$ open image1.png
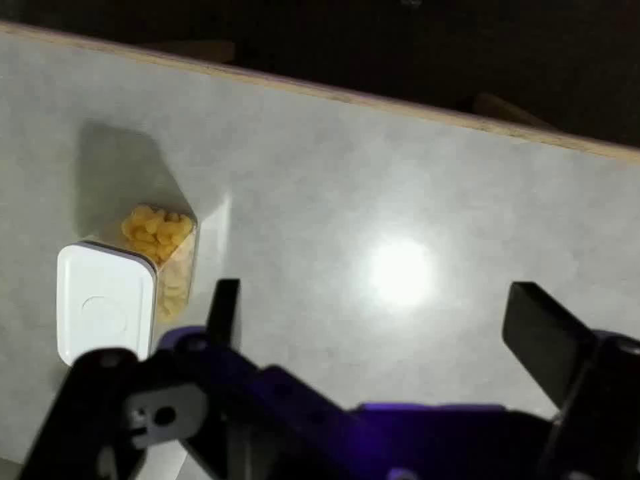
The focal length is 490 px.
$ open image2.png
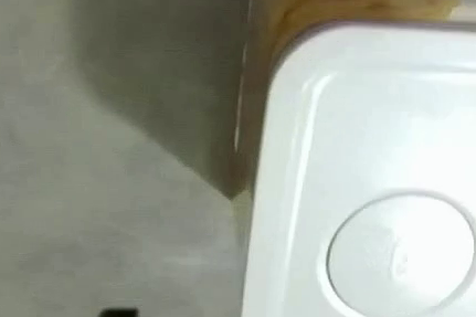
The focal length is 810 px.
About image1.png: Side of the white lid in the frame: left.
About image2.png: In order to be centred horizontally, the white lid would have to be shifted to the left.
